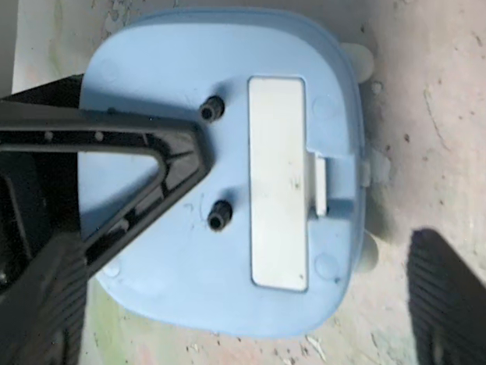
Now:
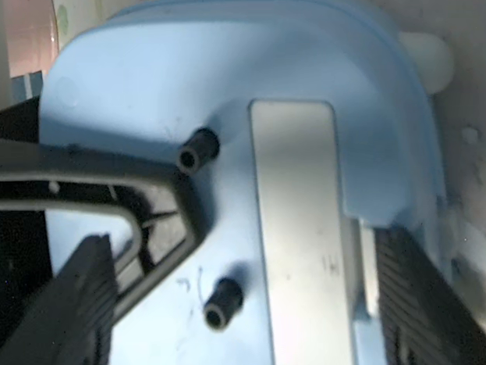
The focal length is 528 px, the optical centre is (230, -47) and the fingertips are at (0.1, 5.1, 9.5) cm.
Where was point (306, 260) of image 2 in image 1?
[279, 183]
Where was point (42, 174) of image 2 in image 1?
[90, 126]
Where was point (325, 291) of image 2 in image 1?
[290, 202]
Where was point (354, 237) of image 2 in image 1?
[311, 165]
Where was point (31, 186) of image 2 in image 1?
[81, 135]
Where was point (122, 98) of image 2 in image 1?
[151, 74]
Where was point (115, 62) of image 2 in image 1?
[147, 49]
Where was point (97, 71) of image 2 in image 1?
[133, 55]
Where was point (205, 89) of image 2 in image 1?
[215, 69]
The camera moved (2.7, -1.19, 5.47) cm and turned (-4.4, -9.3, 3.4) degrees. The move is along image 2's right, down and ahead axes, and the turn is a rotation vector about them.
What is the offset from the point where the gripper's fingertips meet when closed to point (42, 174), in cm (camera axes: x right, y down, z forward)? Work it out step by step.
Match in image 1: (90, 126)
Lens distortion: small
With the camera's turn undone = (90, 126) rotated by (4.4, 9.3, -3.4) degrees = (189, 83)
Disparity in x = 189 − 42 = 147 px
Pixels from centre = 189 − 230 = -41 px
Depth = (focal length × move right − pixels from centre × move ahead) / disparity = (528 × 2.7 − (-41) × 5.47) / 147 = (1425.6 − (-224.27)) / 147 = 1649.87 / 147 = 11.2 cm
Right of the camera ≈ -4.0 cm
Down from the camera ≈ 4.4 cm
From the fingertips = (right, down, depth) − fingertips = (-4.0, 4.4, 11.2) − (0.1, 5.1, 9.5) = (-4.1, -0.7, 1.7) cm
Between the fingers? no
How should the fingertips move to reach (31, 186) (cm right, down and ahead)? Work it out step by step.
Match in image 1: (81, 135)
Lens distortion: small
With the camera's turn undone = (81, 135) rotated by (4.4, 9.3, -3.4) degrees = (182, 92)
Disparity in x = 182 − 31 = 151 px
Pixels from centre = 182 − 230 = -48 px
Depth = (focal length × move right − pixels from centre × move ahead) / disparity = (528 × 2.7 − (-48) × 5.47) / 151 = (1425.6 − (-262.56)) / 151 = 1688.16 / 151 = 11.2 cm
Right of the camera ≈ -4.2 cm
Down from the camera ≈ 4.6 cm
From the fingertips = (right, down, depth) − fingertips = (-4.2, 4.6, 11.2) − (0.1, 5.1, 9.5) = (-4.3, -0.5, 1.7) cm
Between the fingers? no
